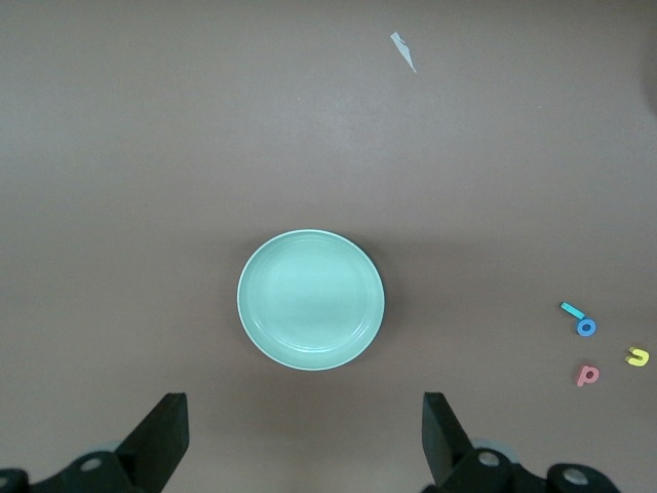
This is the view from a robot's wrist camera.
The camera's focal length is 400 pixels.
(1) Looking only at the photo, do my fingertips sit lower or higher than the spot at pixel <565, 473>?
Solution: higher
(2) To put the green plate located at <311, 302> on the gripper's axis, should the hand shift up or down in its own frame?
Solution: down
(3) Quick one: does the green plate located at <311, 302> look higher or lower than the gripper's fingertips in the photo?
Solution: higher
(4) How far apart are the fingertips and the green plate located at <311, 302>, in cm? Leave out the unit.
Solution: 39.1
